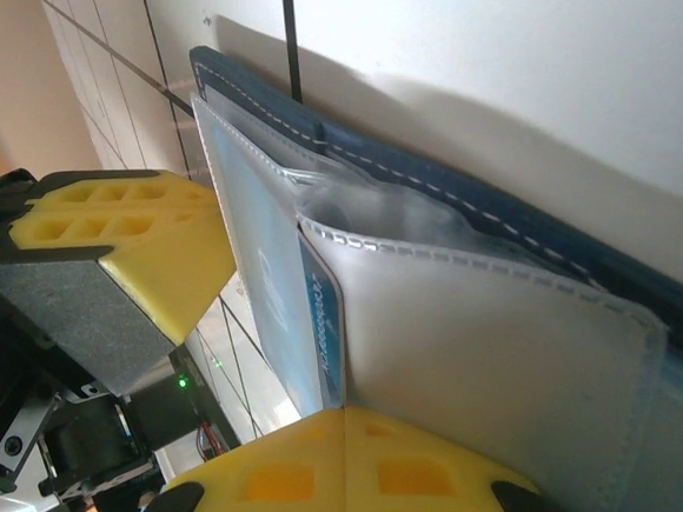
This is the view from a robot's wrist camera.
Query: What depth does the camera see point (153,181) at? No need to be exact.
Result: Along the camera's viewing axis, point (153,181) is 15 cm out.
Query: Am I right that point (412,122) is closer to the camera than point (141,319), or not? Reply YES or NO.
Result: YES
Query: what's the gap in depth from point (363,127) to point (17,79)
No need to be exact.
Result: Subtracting the depth of point (363,127) from that of point (17,79) gives 42 cm.
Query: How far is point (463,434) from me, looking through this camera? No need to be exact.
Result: From where the picture was taken, point (463,434) is about 7 cm away.
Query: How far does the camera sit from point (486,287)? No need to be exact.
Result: Point (486,287) is at a depth of 5 cm.
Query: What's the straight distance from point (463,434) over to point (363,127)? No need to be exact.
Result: Straight-line distance, point (463,434) to point (363,127): 5 cm.
